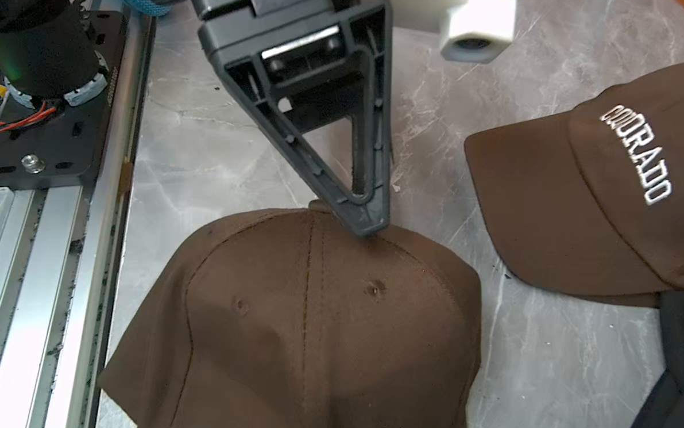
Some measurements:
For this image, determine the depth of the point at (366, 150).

0.157 m.

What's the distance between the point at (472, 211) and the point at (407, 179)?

0.059 m.

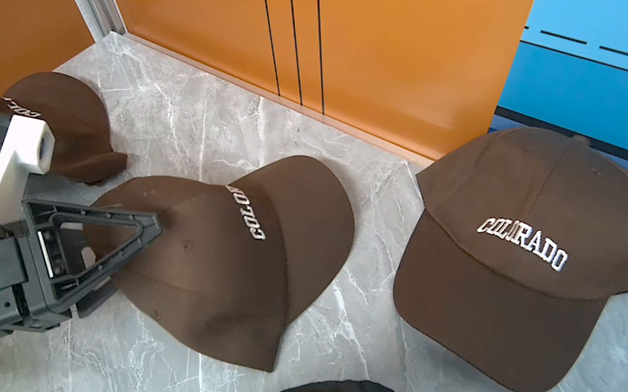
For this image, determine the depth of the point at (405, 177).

0.460 m.

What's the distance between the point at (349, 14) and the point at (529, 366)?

0.347 m.

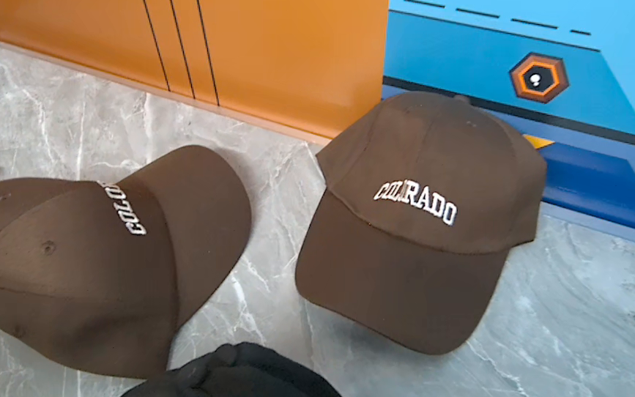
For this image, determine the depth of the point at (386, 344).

0.381 m.

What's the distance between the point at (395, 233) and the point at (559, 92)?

0.181 m.

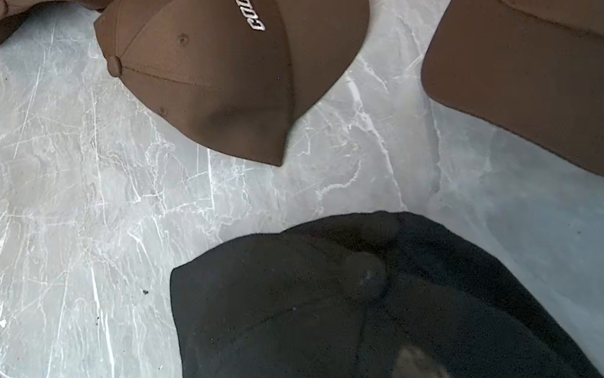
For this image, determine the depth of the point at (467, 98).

0.301 m.

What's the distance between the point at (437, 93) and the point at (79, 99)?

0.337 m.

